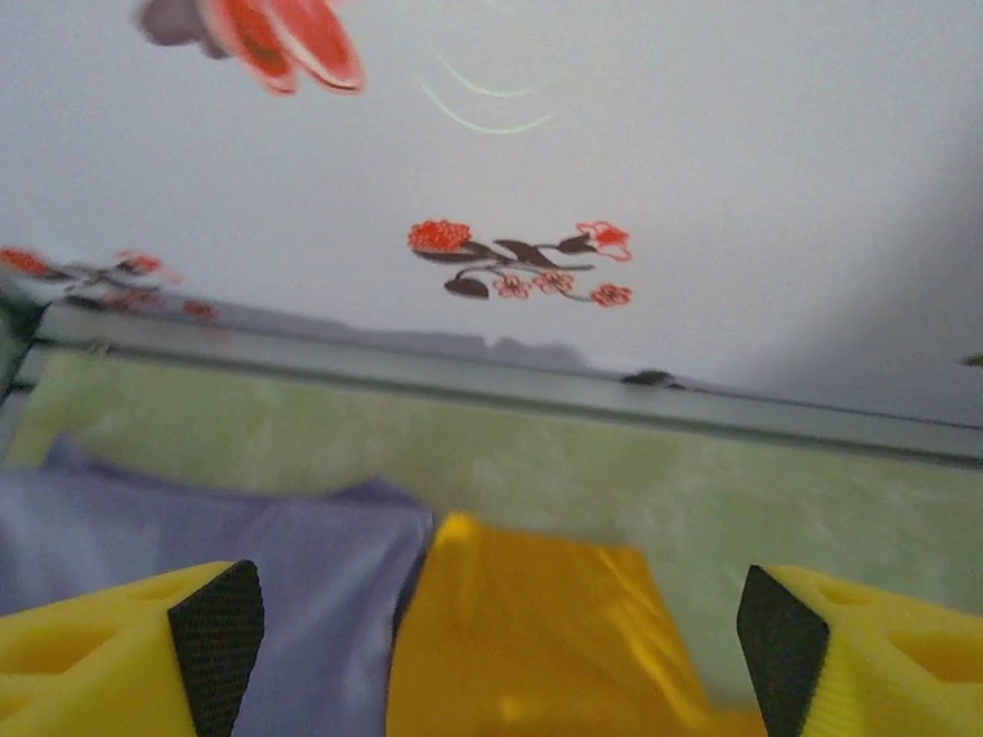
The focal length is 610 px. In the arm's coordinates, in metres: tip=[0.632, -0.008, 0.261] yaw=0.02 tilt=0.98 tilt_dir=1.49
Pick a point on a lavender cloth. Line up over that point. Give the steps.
Lavender cloth: pixel (200, 530)
Where the gripper would land: (436, 630)
Offset right in the image ≈ -0.117 m
Offset up in the image ≈ 0.042 m
Image right, in the arm's axes = (cos(yaw), sin(yaw)) = (cos(0.02), sin(0.02)) = (1.000, 0.020)
Image up, in the arm's axes = (-sin(yaw), cos(yaw)) = (-0.020, 1.000)
Move = offset right * image right + offset up * image up = -0.117 * (1.000, 0.020) + 0.042 * (-0.020, 1.000) = (-0.118, 0.040) m
New position = tip + move = (0.632, -0.008) + (-0.118, 0.040) = (0.514, 0.032) m
Distance to move = sqrt((-0.118)^2 + 0.040^2) = 0.125 m
Lined up before the move (within 0.02 m)? 0.125 >= 0.02, so no
